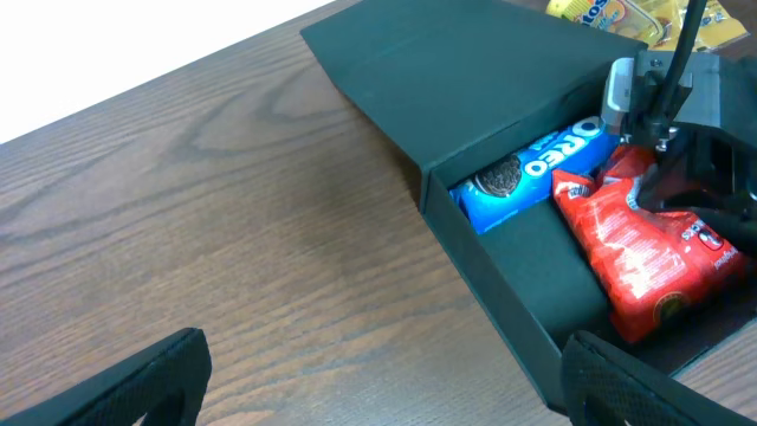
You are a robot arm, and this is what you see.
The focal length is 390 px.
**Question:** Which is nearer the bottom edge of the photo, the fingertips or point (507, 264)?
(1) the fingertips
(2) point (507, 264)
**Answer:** (1)

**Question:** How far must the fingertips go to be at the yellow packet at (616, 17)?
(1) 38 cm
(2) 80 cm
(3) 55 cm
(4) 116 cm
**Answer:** (1)

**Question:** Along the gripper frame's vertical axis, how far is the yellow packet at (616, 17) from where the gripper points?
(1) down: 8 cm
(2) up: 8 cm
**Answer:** (2)

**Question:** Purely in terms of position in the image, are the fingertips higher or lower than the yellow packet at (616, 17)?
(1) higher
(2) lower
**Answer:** (2)

